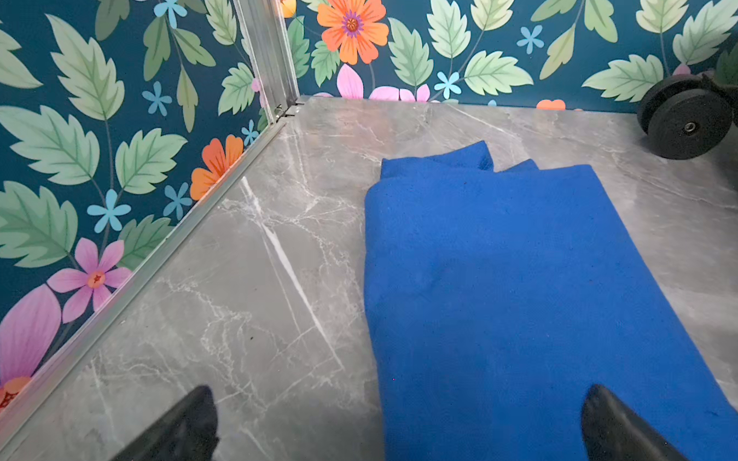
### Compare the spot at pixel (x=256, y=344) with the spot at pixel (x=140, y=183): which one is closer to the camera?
the spot at pixel (x=256, y=344)

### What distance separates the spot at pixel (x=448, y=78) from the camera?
Close to 42.7 cm.

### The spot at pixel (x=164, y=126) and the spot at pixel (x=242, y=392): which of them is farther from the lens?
The spot at pixel (x=164, y=126), by depth.

